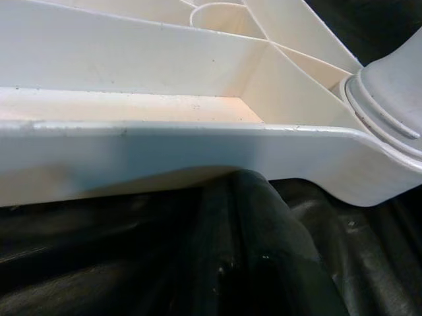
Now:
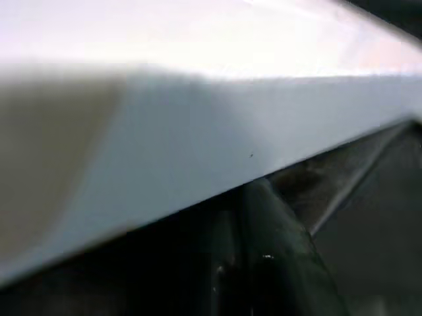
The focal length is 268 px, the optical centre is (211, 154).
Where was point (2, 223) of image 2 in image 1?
out of view
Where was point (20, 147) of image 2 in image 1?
out of view
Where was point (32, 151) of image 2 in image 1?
out of view
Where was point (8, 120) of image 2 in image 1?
out of view
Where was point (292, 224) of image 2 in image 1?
on the gripper
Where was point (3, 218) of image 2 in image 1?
out of view
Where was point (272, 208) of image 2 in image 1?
on the gripper
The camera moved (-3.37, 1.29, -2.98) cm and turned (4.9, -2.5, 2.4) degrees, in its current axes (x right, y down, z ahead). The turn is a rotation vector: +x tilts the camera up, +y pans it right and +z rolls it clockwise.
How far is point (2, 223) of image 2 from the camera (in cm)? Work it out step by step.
Match in image 1: out of view, so can't triangulate
Depth: about 6.8 cm
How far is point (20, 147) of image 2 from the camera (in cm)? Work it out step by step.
Match in image 1: out of view, so can't triangulate
Depth: about 6.5 cm
